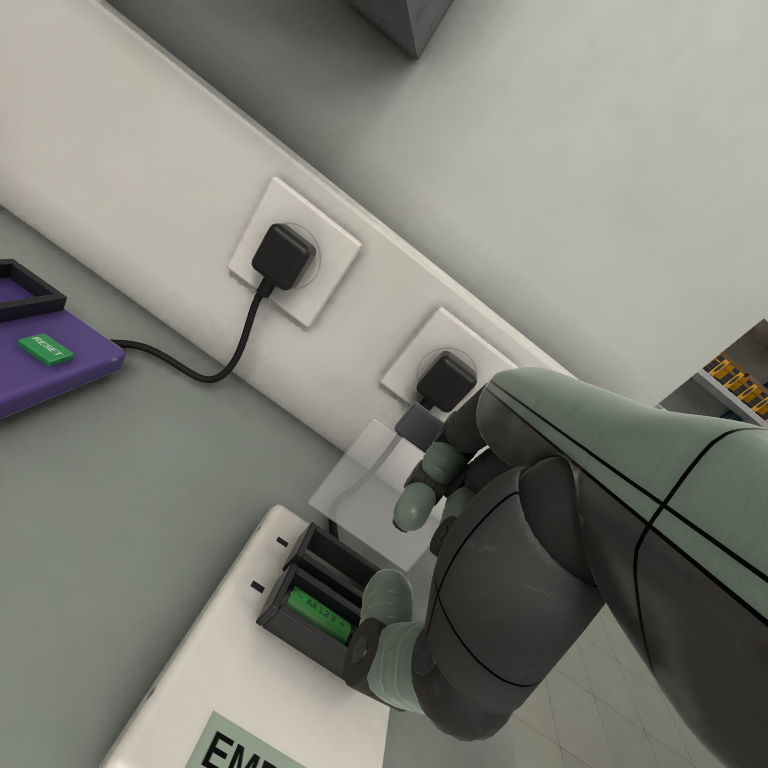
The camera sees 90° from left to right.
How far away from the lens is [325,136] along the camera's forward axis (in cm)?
33.2

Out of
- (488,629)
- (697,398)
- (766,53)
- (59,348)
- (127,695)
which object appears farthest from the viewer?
(697,398)

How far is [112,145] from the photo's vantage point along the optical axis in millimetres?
306

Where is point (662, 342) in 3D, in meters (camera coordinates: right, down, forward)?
(0.254, -0.038, 0.348)

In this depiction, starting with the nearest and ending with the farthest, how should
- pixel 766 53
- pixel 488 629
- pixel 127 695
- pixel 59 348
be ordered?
pixel 488 629
pixel 127 695
pixel 59 348
pixel 766 53

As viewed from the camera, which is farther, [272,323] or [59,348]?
[272,323]

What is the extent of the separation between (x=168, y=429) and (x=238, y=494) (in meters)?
0.069

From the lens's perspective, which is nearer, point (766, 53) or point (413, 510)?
point (413, 510)

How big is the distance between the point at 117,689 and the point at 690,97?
1.630 feet

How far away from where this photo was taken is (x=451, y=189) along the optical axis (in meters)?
0.331

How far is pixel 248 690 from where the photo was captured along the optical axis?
0.166 meters

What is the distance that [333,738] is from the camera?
172mm

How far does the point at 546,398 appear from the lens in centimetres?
10.6

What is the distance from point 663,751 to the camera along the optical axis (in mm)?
1666

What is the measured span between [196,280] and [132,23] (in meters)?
0.204

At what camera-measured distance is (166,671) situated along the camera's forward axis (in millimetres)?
156

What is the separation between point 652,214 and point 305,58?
313 millimetres

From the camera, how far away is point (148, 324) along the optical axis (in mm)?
345

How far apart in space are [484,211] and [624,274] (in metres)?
0.134

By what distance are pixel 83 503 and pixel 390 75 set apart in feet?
1.213

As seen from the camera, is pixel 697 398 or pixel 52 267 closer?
pixel 52 267

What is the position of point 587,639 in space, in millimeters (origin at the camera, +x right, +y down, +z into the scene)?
(1040, 1306, 1952)

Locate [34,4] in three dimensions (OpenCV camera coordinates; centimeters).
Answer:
(-25.5, -27.7, 27.9)
